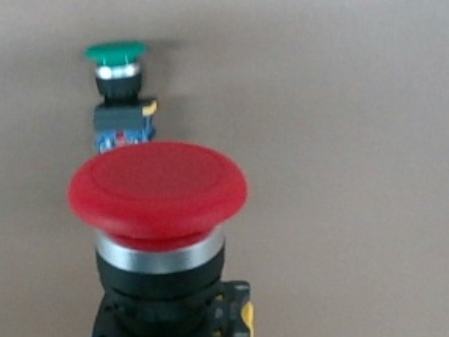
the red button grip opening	4.0 centimetres
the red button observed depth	13.5 centimetres
